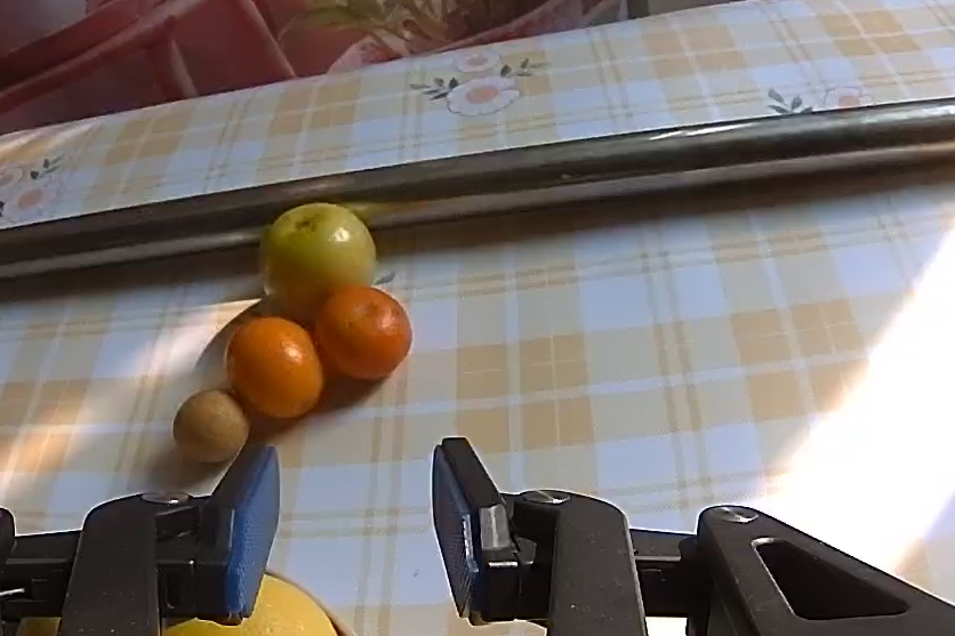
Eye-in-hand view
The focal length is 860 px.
Operator: distance camera the green apple
Robot: Approx. 33.0 centimetres.
Operator: How wide does the hand have to open to take the green apple?
Robot: Approx. 4.6 centimetres.
Operator: i need the depth for the long steel tube
Robot: Approx. 35.1 centimetres.
